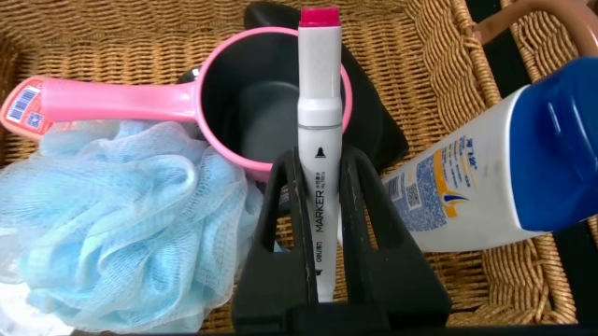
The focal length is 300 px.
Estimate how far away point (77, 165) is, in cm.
13.4
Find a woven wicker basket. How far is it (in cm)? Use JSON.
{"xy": [115, 41], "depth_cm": 28.5}
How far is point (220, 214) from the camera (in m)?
0.161
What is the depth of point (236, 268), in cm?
17.1
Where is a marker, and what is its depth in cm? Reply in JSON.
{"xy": [320, 104], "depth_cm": 10.1}
